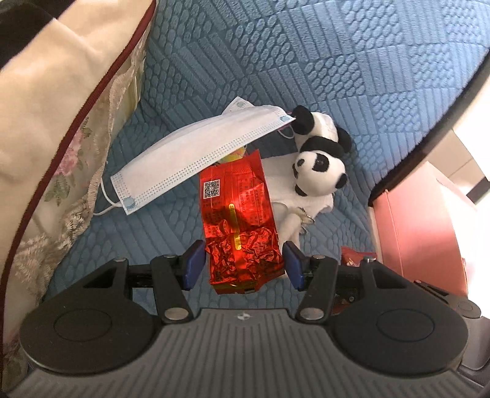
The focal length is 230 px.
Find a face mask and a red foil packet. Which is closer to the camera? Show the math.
Face mask: at (199, 144), depth ≈ 20.3 cm
Red foil packet: at (242, 242), depth ≈ 15.0 cm
Compare the depths: 15.0 < 20.3
Closer: red foil packet
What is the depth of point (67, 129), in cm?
11.7
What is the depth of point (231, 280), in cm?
14.3
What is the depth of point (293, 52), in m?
0.20
